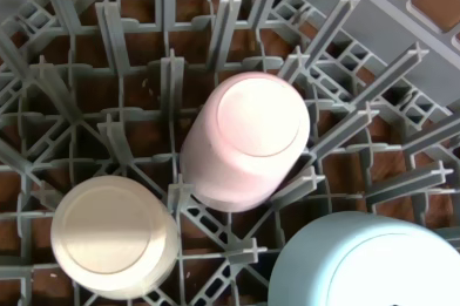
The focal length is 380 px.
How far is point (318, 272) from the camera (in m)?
0.202
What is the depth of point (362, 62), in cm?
31.2
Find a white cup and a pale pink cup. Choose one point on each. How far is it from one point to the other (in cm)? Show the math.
White cup: pixel (114, 236), depth ~ 18.8 cm
Pale pink cup: pixel (248, 136), depth ~ 20.1 cm
Difference across the image ~ 8.5 cm
Depth difference = 20.1 - 18.8 = 1.3 cm
Total distance = sqrt(difference across the image**2 + depth difference**2) = sqrt(8.5**2 + 1.3**2) = 8.6 cm
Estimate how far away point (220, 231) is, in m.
0.287
